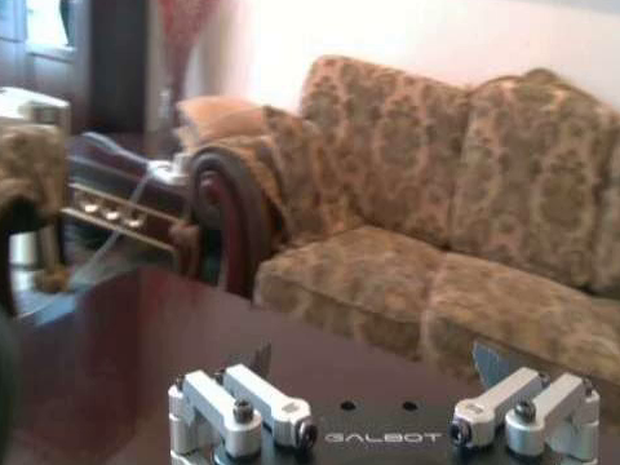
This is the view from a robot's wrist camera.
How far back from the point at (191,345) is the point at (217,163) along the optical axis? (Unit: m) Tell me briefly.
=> 0.63 m behind.
